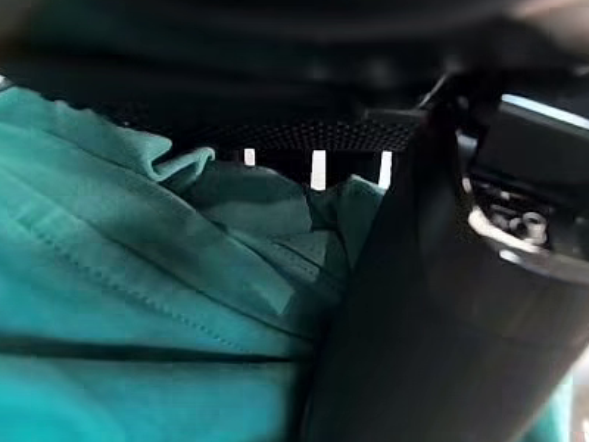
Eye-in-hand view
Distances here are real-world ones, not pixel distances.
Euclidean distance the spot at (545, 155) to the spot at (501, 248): 2.1 cm
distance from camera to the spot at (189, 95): 8.0 cm
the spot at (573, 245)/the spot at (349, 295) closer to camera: the spot at (573, 245)
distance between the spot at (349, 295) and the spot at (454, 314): 2.5 cm
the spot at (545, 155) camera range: 7.3 cm
